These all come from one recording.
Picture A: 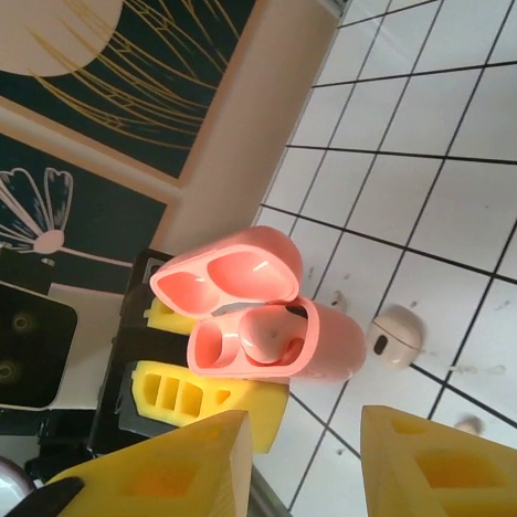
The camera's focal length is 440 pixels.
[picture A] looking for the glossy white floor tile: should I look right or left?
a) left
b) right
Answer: b) right
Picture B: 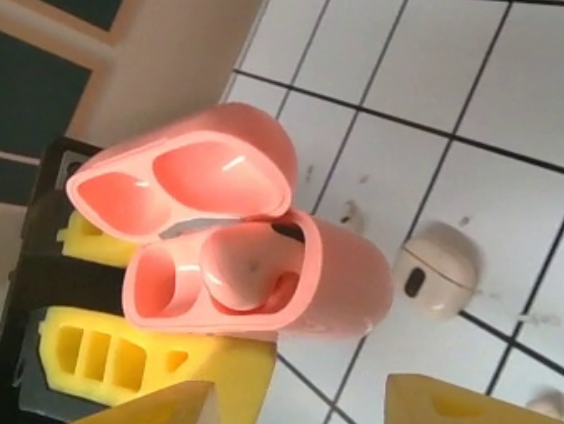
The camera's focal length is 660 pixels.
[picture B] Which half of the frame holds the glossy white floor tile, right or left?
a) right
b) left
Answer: a) right
